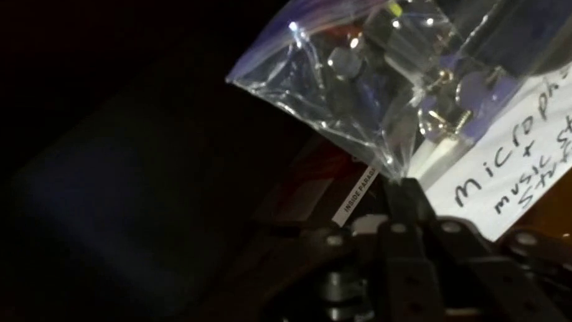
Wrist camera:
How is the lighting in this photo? Mostly dark, with a few bright areas
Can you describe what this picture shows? A clear plastic bag of small parts sits beside a white paper label with black handwriting, above dark gripper parts at the bottom edge, with much of the scene in shadow.
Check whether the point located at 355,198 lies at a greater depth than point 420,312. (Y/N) Y
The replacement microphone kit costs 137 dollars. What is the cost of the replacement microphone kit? 137 dollars
